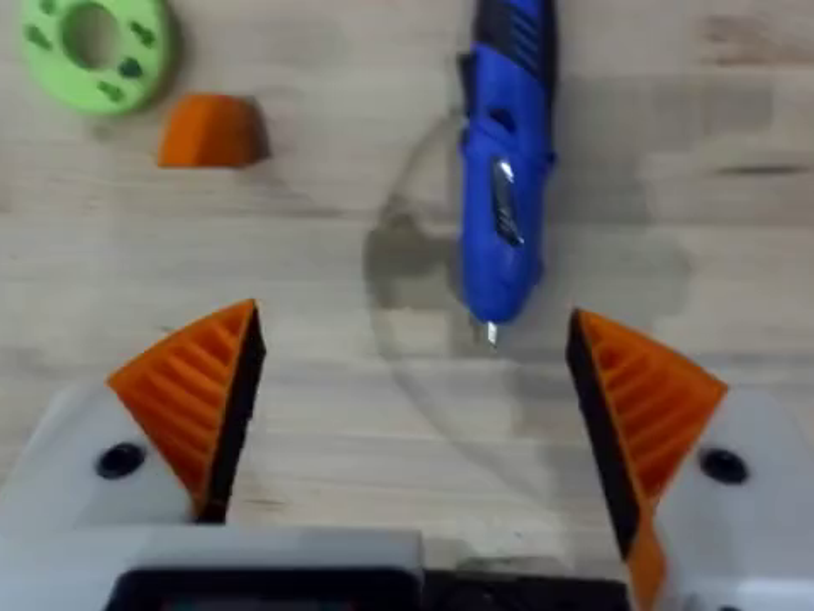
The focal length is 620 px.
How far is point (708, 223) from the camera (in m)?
0.375
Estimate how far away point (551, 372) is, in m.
0.403
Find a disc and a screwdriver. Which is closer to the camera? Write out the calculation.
Disc: at (99, 48), depth: about 37.8 cm
Screwdriver: at (506, 162), depth: about 33.6 cm
Compare the depths: 33.6 < 37.8
Closer: screwdriver
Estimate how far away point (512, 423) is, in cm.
41.3
